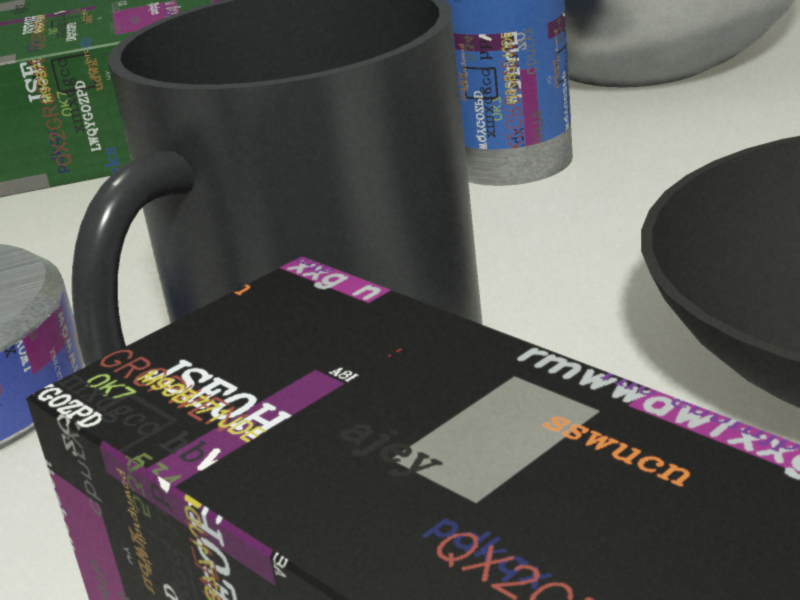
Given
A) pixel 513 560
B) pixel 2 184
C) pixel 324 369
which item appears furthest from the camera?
pixel 2 184

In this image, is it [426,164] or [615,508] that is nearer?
[615,508]

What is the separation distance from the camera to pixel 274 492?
0.180 metres

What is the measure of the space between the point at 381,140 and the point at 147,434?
104 mm

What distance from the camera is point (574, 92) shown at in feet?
1.804

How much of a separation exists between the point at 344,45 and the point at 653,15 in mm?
194

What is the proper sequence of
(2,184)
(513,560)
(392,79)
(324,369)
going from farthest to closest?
1. (2,184)
2. (392,79)
3. (324,369)
4. (513,560)

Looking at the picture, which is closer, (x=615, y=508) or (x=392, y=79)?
(x=615, y=508)

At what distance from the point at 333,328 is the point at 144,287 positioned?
22.0 cm

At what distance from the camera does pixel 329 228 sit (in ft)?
0.916

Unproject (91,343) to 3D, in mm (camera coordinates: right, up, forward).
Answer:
(-67, -9, 266)

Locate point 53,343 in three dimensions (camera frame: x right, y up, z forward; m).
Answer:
(-0.100, -0.012, 0.351)

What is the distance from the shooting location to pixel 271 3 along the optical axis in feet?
1.099

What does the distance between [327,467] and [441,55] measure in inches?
5.20

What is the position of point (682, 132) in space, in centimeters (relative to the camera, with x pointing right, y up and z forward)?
(11.4, 6.8, 49.3)

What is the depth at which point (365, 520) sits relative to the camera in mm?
171

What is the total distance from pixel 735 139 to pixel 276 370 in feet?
1.047

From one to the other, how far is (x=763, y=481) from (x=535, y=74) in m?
0.300

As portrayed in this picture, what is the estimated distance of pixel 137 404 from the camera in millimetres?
206

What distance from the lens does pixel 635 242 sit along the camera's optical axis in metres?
0.412

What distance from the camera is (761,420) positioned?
1.034 ft

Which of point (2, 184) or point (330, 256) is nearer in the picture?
point (330, 256)

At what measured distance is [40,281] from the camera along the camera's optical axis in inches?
14.10
